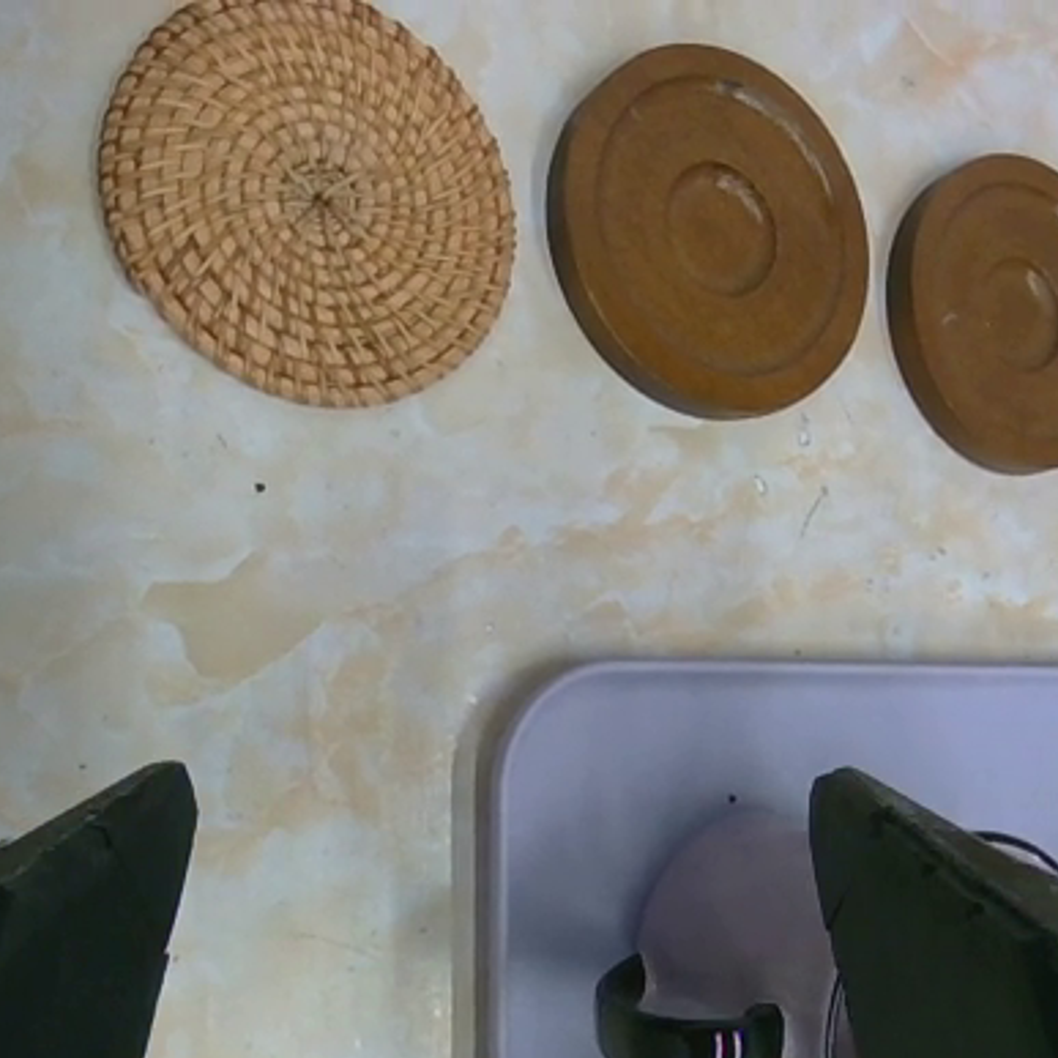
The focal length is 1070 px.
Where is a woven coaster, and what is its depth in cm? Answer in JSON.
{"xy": [302, 176], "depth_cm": 26.5}
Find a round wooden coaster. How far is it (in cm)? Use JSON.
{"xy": [709, 244], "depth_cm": 31.3}
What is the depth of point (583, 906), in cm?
29.3
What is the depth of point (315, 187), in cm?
26.6
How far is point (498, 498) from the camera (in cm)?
29.0
